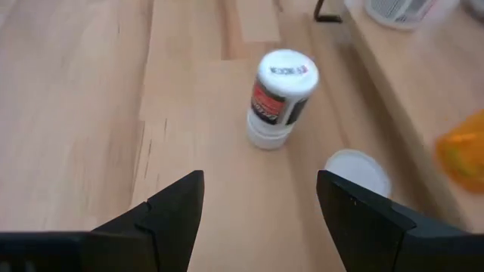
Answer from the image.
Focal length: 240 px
**Question:** Is the loose white lid still farther away than 40 millimetres along the line the tool tip is pointing?
**Answer:** yes

**Question:** In the gripper's frame of reference, is the small white-capped bottle up or down from the jaws' axis, and how much? Answer in a sentence.
**Answer:** In the wrist view, the vertical jog that puts the tool tip in line with the small white-capped bottle is 29 millimetres up.

**Question:** what is distance of the small white-capped bottle to the camera
Answer in a sentence.
**Answer:** In this image, the depth of the small white-capped bottle is roughly 130 millimetres.

**Question:** Does the hand's line of travel pass the loose white lid at a distance of 50 millimetres or less?
**Answer:** no

**Question:** How far left/right must the TCP travel to sit in line with the small white-capped bottle? Answer in a sentence.
**Answer:** The side-to-side move that centers the gripper on the small white-capped bottle is 11 millimetres right.

